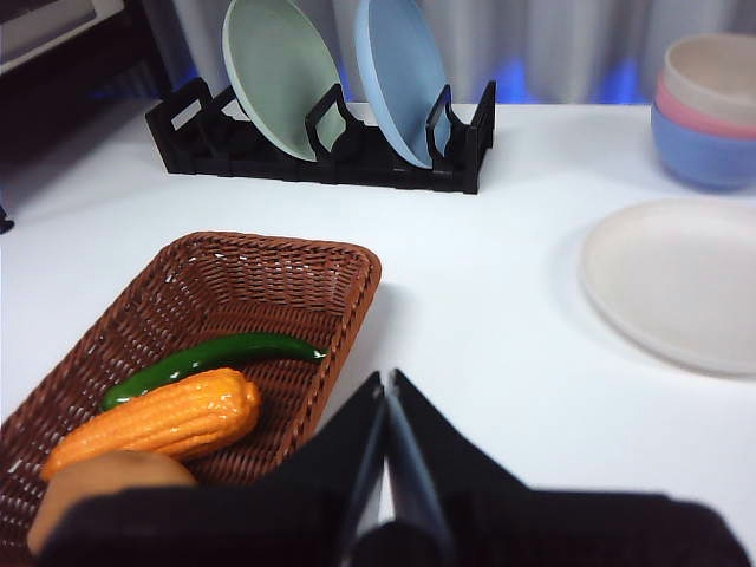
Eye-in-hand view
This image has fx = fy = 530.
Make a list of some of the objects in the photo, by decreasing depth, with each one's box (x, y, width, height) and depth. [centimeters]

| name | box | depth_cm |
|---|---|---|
| black dish rack | [146, 78, 350, 116] | 69.5 |
| green plate | [222, 0, 123, 162] | 62.8 |
| blue plate | [356, 0, 95, 169] | 60.2 |
| beige bowl | [662, 34, 94, 92] | 54.7 |
| blue bowl | [652, 104, 104, 85] | 49.5 |
| pink bowl | [656, 74, 100, 65] | 49.0 |
| brown wicker basket | [0, 233, 380, 332] | 46.9 |
| white plate | [581, 198, 175, 176] | 44.9 |
| green chili pepper | [100, 333, 226, 78] | 39.2 |
| orange corn cob | [40, 369, 221, 112] | 33.1 |
| brown egg | [27, 451, 170, 104] | 29.0 |

